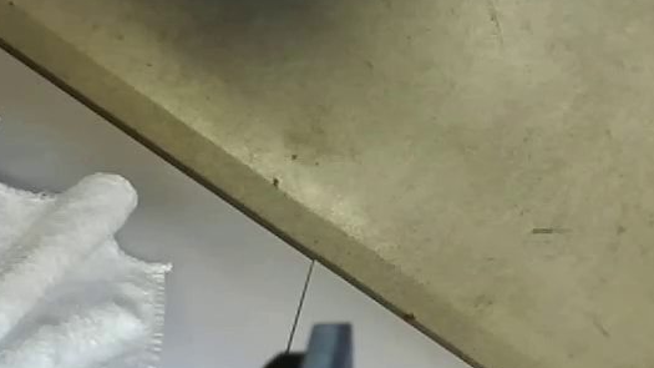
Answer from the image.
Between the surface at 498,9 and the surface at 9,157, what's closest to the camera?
the surface at 9,157
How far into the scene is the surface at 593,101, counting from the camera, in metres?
1.27 meters
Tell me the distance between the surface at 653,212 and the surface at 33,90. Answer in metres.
0.85 meters
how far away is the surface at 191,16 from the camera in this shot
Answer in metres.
1.30 meters
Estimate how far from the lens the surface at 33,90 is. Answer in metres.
1.17 meters
